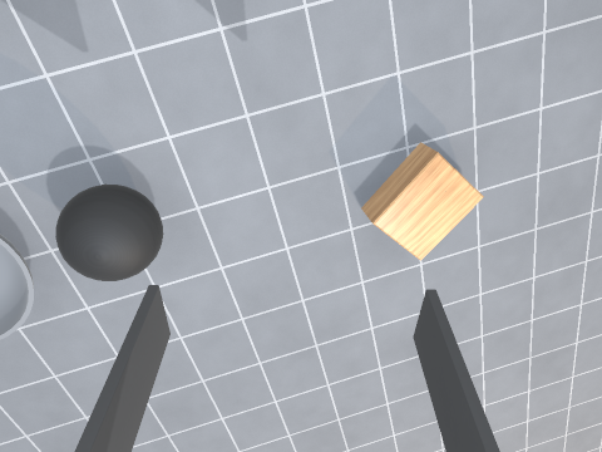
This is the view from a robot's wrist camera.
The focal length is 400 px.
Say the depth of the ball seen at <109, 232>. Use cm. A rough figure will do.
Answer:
Looks like 22 cm.
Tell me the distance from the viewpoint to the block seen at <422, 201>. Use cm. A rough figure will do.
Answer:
That's 27 cm.
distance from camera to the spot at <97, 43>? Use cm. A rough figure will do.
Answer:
About 23 cm.
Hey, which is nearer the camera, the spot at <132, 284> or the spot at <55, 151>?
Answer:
Going with the spot at <55, 151>.
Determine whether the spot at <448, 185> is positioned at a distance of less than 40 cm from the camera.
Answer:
Yep
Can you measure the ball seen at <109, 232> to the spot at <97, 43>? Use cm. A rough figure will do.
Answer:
11 cm or so.
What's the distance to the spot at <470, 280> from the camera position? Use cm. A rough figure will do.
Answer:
I'd say 35 cm.
